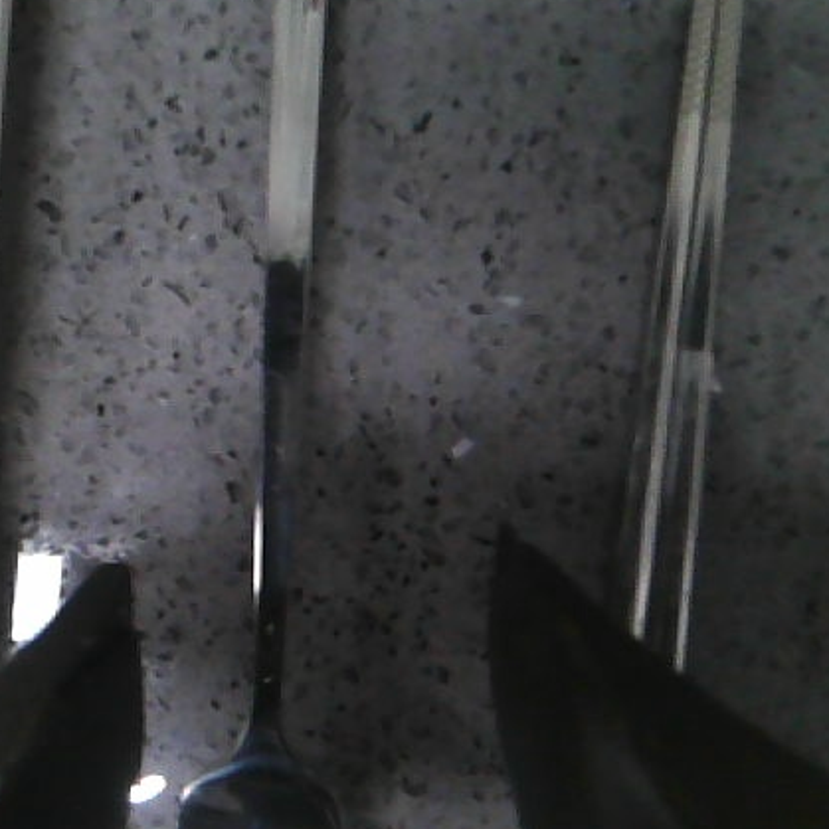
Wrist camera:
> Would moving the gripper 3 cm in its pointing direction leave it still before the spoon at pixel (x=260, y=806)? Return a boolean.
false
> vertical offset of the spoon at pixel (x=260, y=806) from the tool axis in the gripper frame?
4.2 cm down
